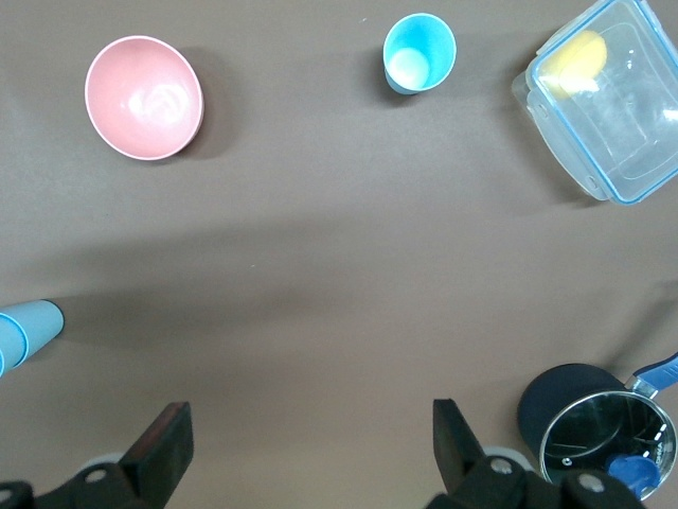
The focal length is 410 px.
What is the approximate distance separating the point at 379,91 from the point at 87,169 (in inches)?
15.45

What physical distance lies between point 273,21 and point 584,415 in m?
0.663

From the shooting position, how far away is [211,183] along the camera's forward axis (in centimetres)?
53.5

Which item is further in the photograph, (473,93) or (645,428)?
(645,428)

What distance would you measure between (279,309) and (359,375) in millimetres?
150

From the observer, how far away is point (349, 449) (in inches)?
24.03

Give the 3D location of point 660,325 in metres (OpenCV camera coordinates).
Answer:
(0.446, 0.096, 0.568)

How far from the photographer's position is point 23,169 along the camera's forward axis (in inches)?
20.97

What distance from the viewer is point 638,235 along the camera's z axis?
1.786 feet

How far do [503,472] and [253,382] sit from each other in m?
0.533

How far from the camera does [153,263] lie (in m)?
0.556

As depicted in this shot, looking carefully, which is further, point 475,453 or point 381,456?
point 381,456

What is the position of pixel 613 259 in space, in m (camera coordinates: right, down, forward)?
(0.369, 0.004, 0.551)

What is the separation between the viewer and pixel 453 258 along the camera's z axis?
552mm

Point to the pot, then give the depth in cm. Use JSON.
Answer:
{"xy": [568, 409], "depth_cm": 50.0}

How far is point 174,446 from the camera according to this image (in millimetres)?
133

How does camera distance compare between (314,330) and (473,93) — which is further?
(314,330)

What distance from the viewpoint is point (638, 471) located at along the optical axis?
0.473m
